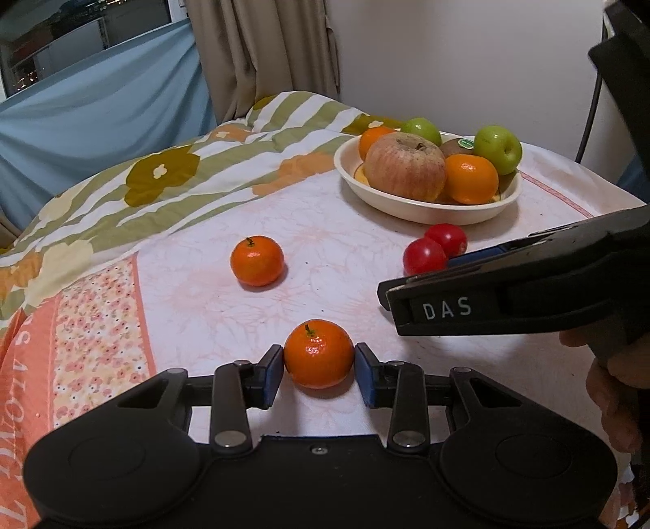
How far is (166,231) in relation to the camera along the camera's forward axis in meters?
0.622

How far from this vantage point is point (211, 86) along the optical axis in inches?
40.59

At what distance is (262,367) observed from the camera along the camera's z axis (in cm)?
11.5

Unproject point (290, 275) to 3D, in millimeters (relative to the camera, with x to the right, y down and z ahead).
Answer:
(-22, -6, 228)

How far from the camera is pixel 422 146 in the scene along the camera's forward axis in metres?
0.229

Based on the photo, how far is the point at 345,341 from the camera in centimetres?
14.5

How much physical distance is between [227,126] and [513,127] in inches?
41.33

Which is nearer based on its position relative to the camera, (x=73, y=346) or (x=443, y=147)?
(x=73, y=346)

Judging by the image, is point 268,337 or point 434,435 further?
point 268,337

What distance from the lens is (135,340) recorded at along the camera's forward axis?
7.76 inches

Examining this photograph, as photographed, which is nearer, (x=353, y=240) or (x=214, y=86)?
(x=353, y=240)

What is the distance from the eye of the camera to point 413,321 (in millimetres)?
117

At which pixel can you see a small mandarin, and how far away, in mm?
[318, 353], 138 mm

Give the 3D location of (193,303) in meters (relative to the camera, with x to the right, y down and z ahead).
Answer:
(-0.096, 0.016, 0.217)

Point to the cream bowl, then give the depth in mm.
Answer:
(431, 211), 222 mm

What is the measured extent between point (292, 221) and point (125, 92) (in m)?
1.324

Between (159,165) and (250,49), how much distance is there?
1.993ft

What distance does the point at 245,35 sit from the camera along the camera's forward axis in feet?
2.811

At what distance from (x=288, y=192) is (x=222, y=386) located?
26.1cm
